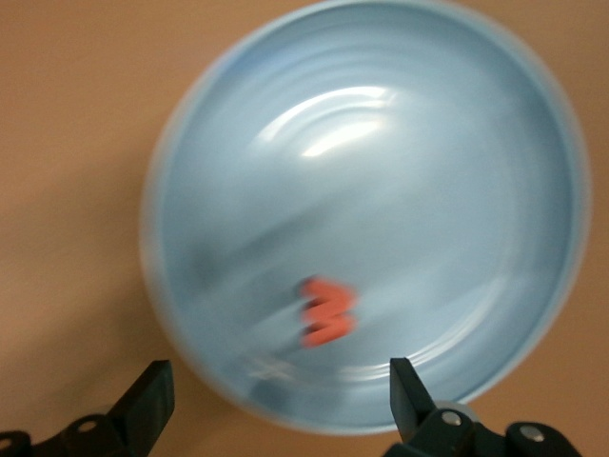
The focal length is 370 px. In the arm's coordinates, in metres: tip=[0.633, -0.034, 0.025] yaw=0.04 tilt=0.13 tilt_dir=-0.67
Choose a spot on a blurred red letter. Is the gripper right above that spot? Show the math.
Blurred red letter: at (326, 312)
Going straight down, the gripper lands at: (280, 338)
Gap right in the image ≈ 0.024 m
Gap up in the image ≈ 0.014 m
Image right, in the arm's axes = (cos(yaw), sin(yaw)) = (cos(0.04), sin(0.04)) = (0.999, 0.040)
Image up, in the arm's axes = (-sin(yaw), cos(yaw)) = (-0.040, 0.999)
Move = gap right × image right + gap up × image up = 0.024 × (0.999, 0.040) + 0.014 × (-0.040, 0.999) = (0.023, 0.015) m
Goal = tip + move = (0.633, -0.034) + (0.023, 0.015) = (0.656, -0.019) m
Length of the move = √(0.023² + 0.015²) = 0.027 m
Lined up (within 0.02 m)? 0.027 ≥ 0.02, so no
